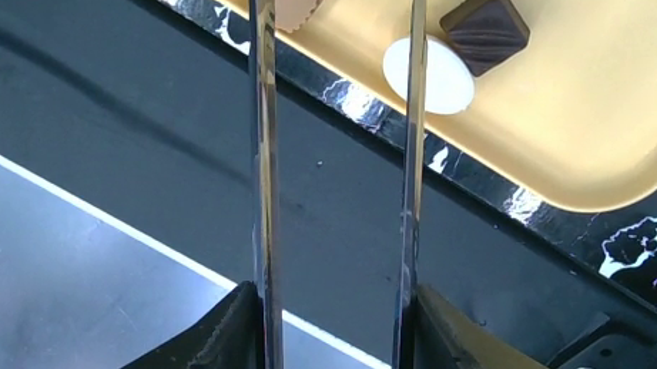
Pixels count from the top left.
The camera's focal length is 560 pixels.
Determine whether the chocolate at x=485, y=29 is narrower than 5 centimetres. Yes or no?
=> yes
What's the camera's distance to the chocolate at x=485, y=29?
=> 8.2 inches
